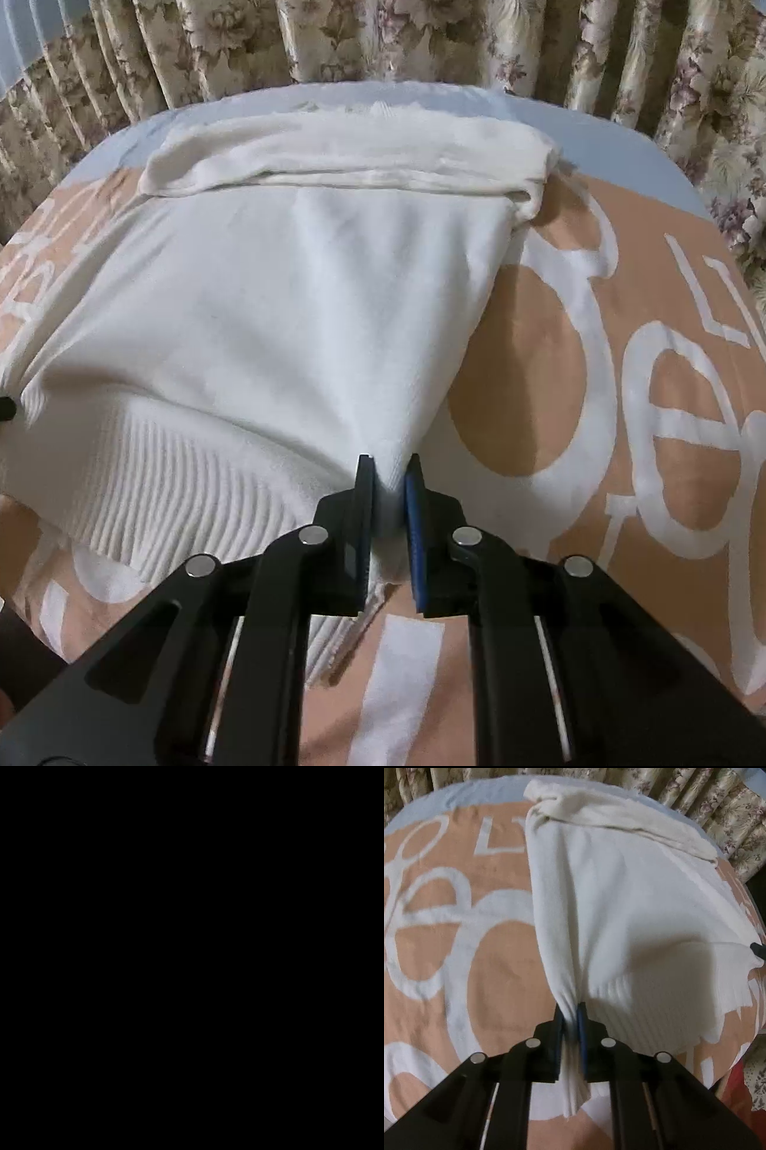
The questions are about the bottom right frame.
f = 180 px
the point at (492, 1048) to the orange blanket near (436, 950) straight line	95mm
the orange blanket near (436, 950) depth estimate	123mm
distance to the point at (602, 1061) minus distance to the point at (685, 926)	-111mm
